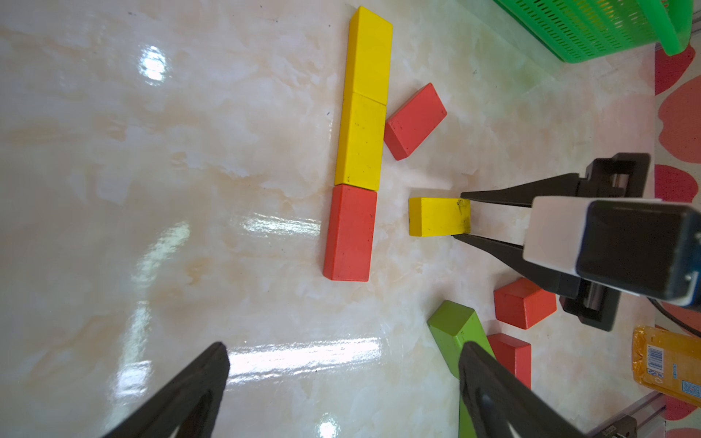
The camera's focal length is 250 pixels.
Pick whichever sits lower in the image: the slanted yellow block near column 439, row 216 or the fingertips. The fingertips are lower in the image.
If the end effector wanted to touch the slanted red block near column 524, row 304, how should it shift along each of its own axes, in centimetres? Using the gripper's own axes, the move from the fingertips to the slanted red block near column 524, row 304 is 16.7 cm to the right, 8.6 cm down and 10.7 cm forward.
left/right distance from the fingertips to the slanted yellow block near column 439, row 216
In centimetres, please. For the fingers to line up with the slanted yellow block near column 439, row 216, the hand should shift 7.6 cm to the right.
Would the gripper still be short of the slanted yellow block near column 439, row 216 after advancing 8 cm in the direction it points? yep
